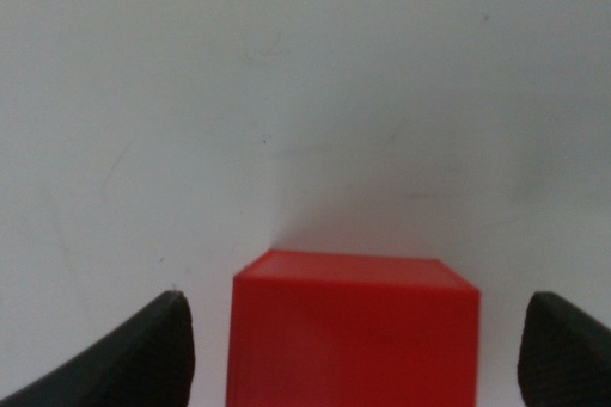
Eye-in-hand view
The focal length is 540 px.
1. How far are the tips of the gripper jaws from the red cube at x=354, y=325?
From the fingertips, the distance to the red cube at x=354, y=325 comes to 12 mm.
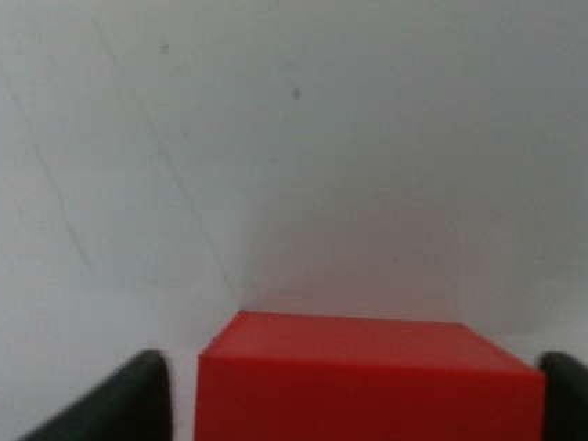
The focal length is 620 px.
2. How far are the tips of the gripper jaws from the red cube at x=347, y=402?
From the fingertips, the distance to the red cube at x=347, y=402 comes to 30 mm.
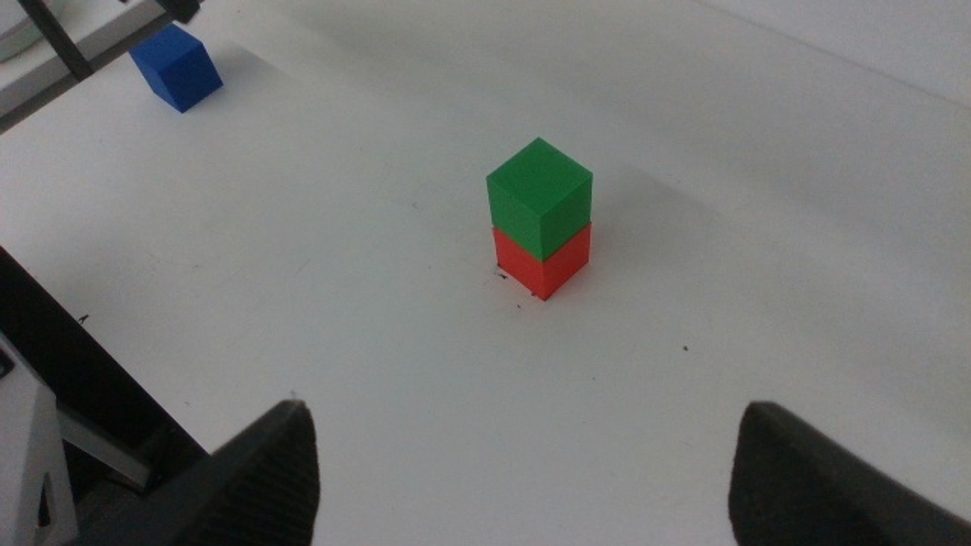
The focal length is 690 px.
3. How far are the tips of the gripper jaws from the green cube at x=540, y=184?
From the fingertips, the distance to the green cube at x=540, y=184 comes to 330 mm.
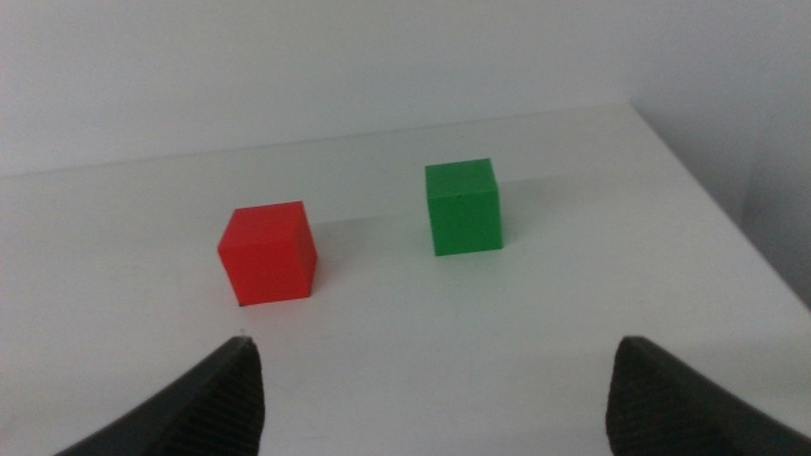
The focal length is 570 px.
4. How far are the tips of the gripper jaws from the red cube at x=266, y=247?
From the fingertips, the distance to the red cube at x=266, y=247 comes to 271 mm.
